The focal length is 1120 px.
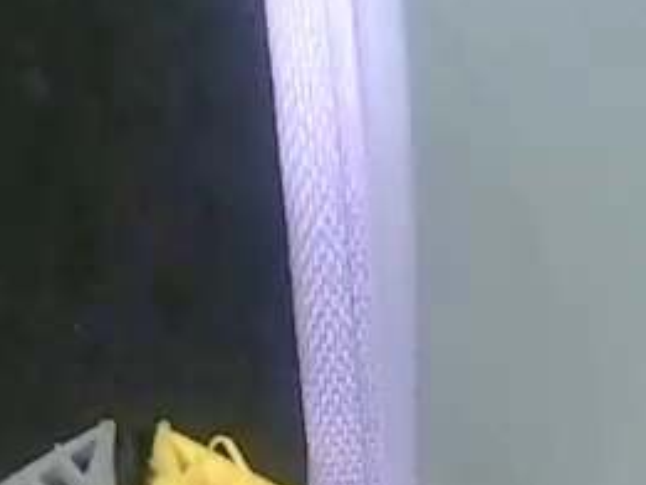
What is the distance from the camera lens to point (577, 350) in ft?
0.598

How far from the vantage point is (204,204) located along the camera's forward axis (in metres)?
0.155

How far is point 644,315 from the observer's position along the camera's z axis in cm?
18.2

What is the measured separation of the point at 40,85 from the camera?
0.481ft

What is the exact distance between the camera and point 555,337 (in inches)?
7.12

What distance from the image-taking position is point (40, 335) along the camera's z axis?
15.6 centimetres

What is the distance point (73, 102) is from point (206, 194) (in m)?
0.022

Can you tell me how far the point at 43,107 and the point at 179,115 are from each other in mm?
18

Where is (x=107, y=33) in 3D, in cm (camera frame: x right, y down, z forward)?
(-2.8, -2.7, 14.7)

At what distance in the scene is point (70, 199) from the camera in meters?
0.152

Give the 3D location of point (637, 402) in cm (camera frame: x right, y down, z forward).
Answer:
(5.1, 2.6, 18.5)

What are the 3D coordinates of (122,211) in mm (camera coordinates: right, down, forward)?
(-28, -4, 154)

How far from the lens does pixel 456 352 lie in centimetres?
17.7

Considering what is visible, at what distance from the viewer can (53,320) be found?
0.156m

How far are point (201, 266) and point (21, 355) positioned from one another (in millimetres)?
29
